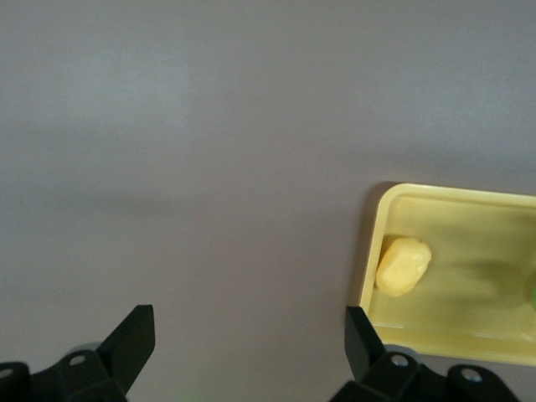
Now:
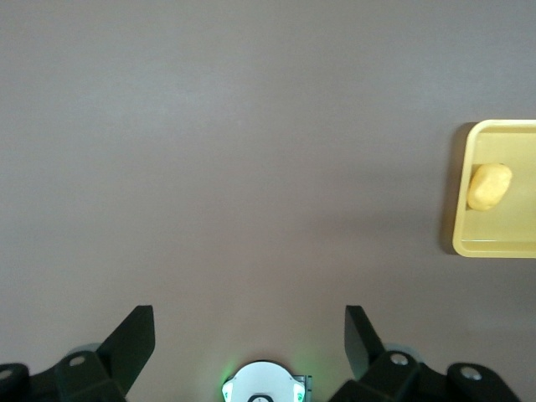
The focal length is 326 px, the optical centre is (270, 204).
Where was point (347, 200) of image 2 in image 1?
[227, 259]
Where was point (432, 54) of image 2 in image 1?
[343, 87]
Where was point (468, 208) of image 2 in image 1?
[376, 288]
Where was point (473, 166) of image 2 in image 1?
[386, 237]
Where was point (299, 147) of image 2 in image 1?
[168, 188]
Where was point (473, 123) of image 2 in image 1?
[391, 183]
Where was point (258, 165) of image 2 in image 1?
[117, 204]
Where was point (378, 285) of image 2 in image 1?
[262, 362]
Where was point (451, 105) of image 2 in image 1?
[364, 156]
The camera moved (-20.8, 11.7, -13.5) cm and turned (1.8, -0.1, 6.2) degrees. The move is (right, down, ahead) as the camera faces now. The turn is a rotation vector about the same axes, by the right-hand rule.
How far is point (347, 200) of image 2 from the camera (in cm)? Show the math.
Same point in image 1: (227, 259)
Lens distortion: small
With the camera's turn undone = (227, 259) rotated by (-1.8, 0.1, -6.2) degrees = (234, 274)
Disparity in x = 234 - 347 = -113 px
Pixels from centre = 234 - 270 = -36 px
Depth = (focal length * move right - pixels from centre * move ahead) / disparity = (326 * (-20.8) - (-36) * (-13.5)) / (-113) = (-6780.8 - 486) / (-113) = -7266.8 / (-113) = 64.3 cm
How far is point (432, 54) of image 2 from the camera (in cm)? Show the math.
Same point in image 1: (343, 87)
Lens distortion: small
With the camera's turn undone = (343, 87) rotated by (-1.8, 0.1, -6.2) degrees = (330, 91)
Disparity in x = 330 - 432 = -102 px
Pixels from centre = 330 - 270 = 60 px
Depth = (focal length * move right - pixels from centre * move ahead) / disparity = (326 * (-20.8) - 60 * (-13.5)) / (-102) = (-6780.8 - (-810)) / (-102) = -5970.8 / (-102) = 58.5 cm
